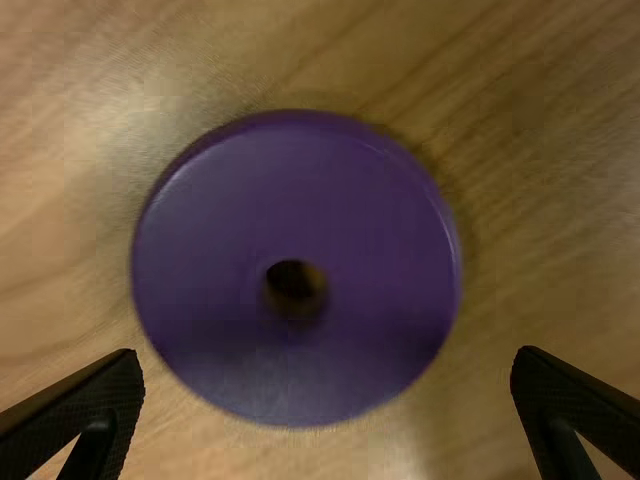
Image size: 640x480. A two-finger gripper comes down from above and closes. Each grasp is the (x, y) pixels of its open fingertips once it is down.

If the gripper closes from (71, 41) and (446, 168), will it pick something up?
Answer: No

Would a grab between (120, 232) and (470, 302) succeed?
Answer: Yes

